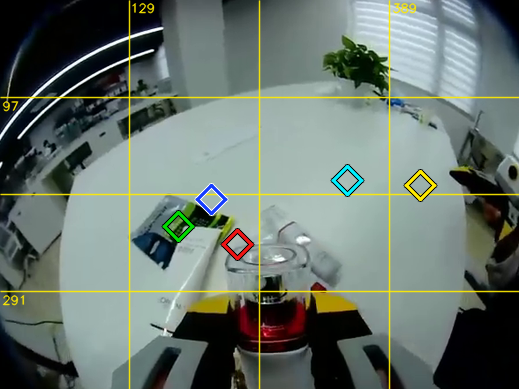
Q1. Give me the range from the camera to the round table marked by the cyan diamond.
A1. 0.328 m.

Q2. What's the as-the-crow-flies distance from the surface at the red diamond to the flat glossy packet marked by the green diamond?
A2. 0.103 m.

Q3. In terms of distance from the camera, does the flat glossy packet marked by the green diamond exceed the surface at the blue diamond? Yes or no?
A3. No.

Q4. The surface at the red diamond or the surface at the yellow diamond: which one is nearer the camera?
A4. The surface at the red diamond.

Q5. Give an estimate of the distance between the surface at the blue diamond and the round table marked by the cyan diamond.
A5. 0.255 m.

